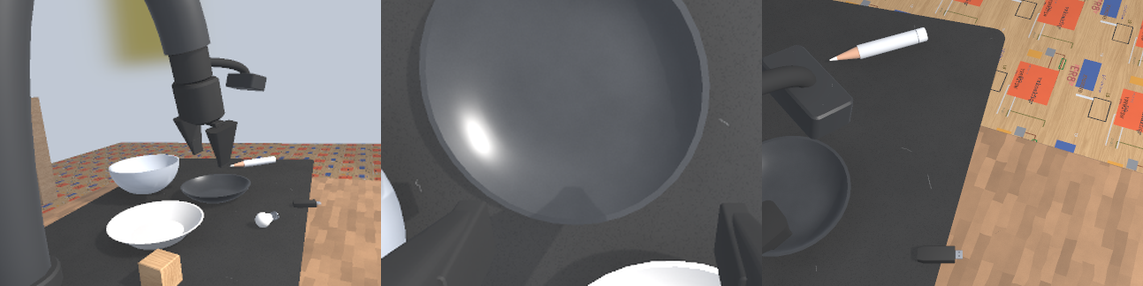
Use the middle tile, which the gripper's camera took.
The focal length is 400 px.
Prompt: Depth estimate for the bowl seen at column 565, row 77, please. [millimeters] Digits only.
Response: 198

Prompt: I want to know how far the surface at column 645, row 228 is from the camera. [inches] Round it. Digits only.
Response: 8

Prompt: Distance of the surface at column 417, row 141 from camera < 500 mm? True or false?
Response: True

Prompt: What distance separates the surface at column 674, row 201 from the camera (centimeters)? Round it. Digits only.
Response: 20

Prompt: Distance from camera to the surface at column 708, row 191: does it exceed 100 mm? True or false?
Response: True

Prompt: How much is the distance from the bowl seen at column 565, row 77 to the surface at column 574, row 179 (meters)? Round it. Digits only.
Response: 0.05

